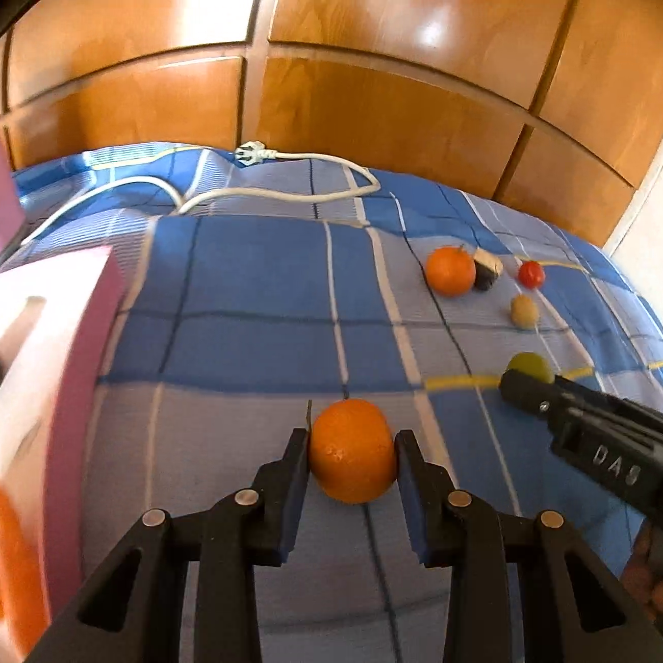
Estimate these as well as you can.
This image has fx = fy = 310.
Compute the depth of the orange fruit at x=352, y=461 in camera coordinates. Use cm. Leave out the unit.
9.5
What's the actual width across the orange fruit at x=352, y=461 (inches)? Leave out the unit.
1.2
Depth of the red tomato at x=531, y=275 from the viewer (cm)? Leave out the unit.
25.5
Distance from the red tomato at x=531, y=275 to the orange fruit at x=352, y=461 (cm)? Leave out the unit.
25.8
